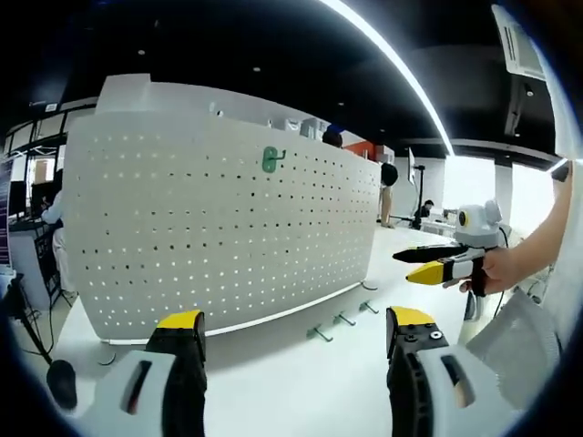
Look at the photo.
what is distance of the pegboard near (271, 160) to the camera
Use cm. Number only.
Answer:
30.9
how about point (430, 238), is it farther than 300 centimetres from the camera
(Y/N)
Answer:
N
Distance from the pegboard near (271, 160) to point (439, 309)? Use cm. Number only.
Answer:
56.5
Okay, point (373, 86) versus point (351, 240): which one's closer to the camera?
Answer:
point (351, 240)
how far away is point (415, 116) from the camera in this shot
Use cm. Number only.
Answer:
297.2
